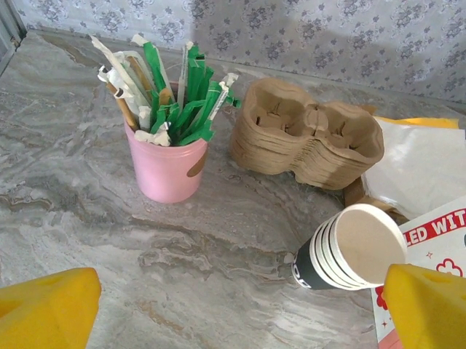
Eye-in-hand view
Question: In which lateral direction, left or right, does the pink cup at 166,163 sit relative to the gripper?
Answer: Left

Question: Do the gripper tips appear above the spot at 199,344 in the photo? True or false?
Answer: True

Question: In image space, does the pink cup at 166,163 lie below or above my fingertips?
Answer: Above

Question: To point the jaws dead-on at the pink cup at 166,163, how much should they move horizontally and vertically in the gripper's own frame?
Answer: Left: 3.5 in; down: 2.6 in

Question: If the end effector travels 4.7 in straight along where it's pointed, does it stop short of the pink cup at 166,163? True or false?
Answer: True

